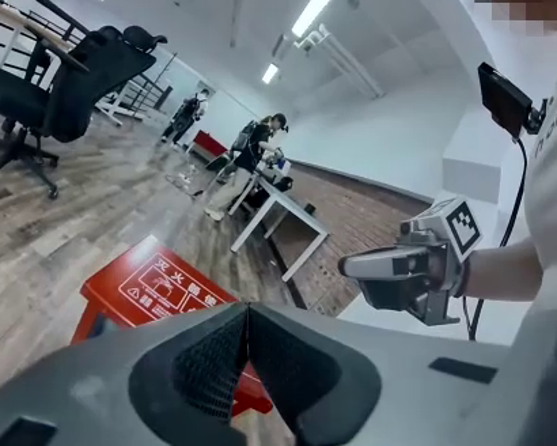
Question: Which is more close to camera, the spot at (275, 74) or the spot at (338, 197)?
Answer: the spot at (338, 197)

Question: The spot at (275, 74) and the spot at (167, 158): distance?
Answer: approximately 3.18 metres

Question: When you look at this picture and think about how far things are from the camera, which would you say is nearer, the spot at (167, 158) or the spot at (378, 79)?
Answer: the spot at (378, 79)

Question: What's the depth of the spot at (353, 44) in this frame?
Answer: approximately 2.41 metres

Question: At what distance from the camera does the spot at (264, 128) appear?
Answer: approximately 2.47 metres

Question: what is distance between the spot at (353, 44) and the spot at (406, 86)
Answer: approximately 1.01 metres

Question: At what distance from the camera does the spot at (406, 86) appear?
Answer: approximately 2.27 metres

